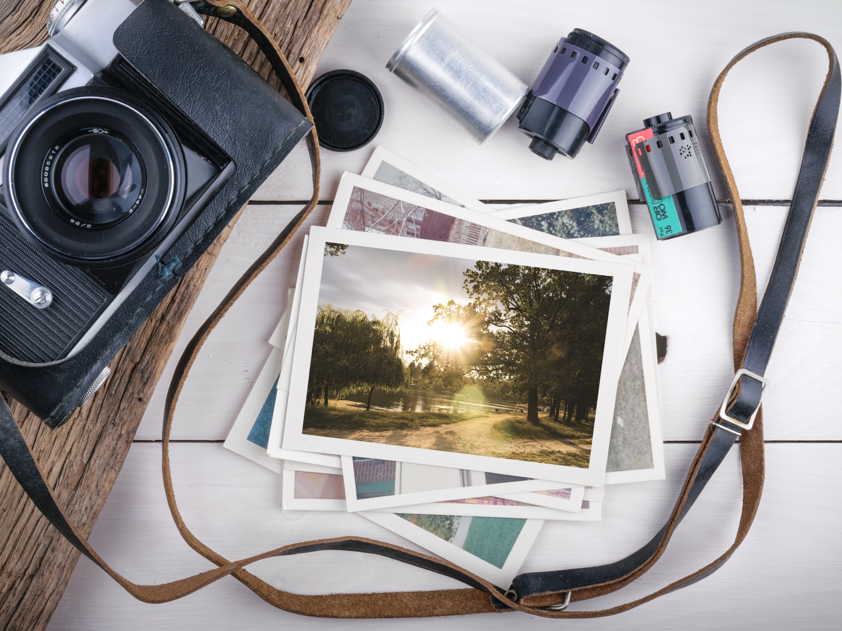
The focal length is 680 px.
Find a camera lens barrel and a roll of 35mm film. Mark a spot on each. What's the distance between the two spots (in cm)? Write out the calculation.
Camera lens barrel: at (95, 176), depth ~ 21.9 cm
Roll of 35mm film: at (673, 176), depth ~ 26.8 cm
Gap in the image plane ~ 20.7 cm
Depth gap = 26.8 - 21.9 = 4.9 cm
Total distance = sqrt(gap in the image plane**2 + depth gap**2) = sqrt(20.7**2 + 4.9**2) = 21.3 cm
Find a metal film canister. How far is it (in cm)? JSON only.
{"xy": [458, 76], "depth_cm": 26.5}
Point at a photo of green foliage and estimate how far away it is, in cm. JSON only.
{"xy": [458, 355], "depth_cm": 29.0}
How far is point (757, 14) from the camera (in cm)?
28.8
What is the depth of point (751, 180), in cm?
29.1
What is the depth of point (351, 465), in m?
0.29
